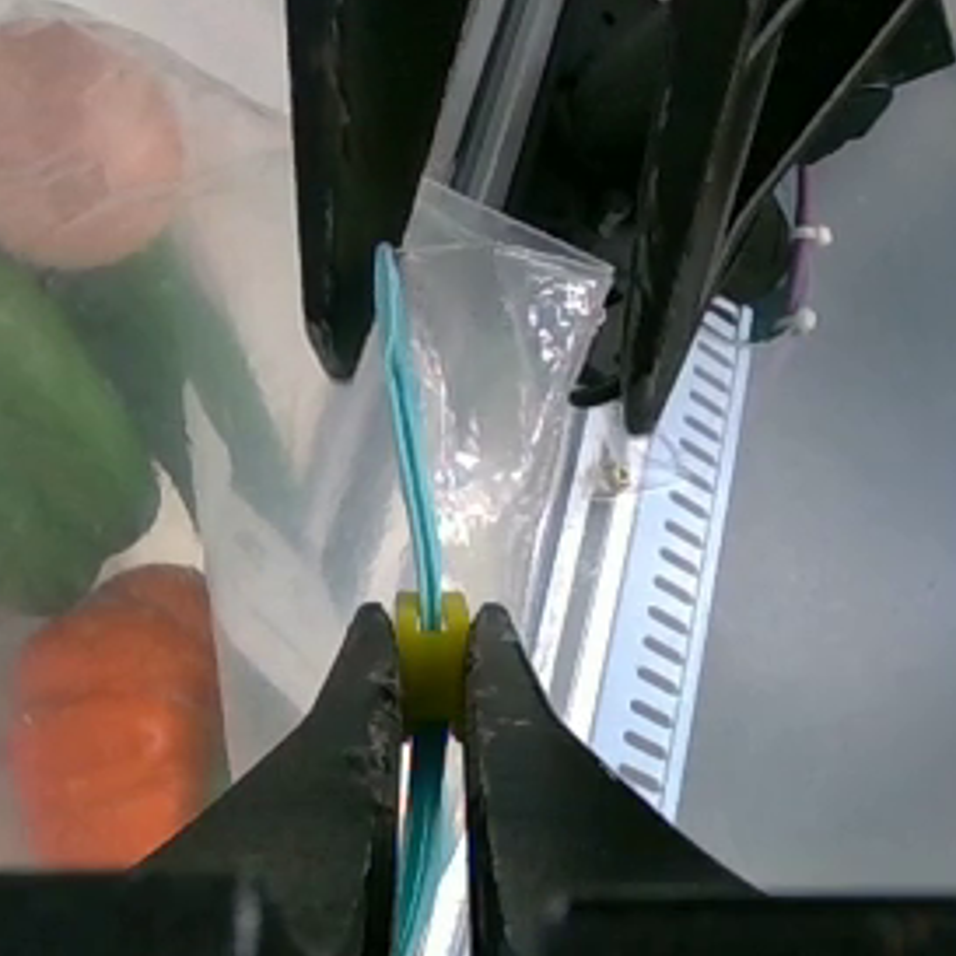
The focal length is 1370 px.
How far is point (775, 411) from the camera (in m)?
0.527
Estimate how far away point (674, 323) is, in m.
0.158
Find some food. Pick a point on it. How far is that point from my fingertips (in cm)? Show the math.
Where the fingertips would meet: pixel (436, 635), depth: about 14.9 cm
Food: pixel (117, 733), depth: about 32.4 cm
Ahead = object depth - fingertip depth = 32.4 - 14.9 = 17.5 cm
Right of the fingertips: about -7.8 cm
Down from the fingertips: about 4.4 cm
Distance = sqrt(ahead^2 + right^2 + down^2) = sqrt(17.5^2 + (-7.8)^2 + 4.4^2) = 19.7 cm
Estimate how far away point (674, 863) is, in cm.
8.4
